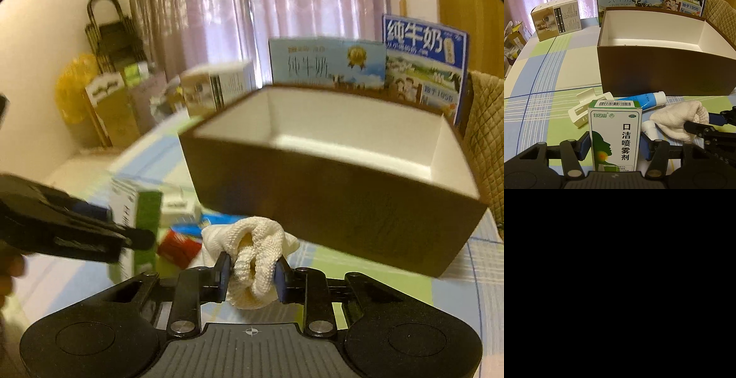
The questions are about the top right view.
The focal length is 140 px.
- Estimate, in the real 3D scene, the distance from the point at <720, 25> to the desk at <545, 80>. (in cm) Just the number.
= 96.0
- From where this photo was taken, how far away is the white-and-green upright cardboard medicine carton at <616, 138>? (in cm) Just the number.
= 13.3
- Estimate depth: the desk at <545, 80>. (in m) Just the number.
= 0.320
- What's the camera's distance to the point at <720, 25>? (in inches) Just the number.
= 23.6
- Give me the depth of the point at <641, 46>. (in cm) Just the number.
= 19.4
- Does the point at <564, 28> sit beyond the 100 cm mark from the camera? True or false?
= False.
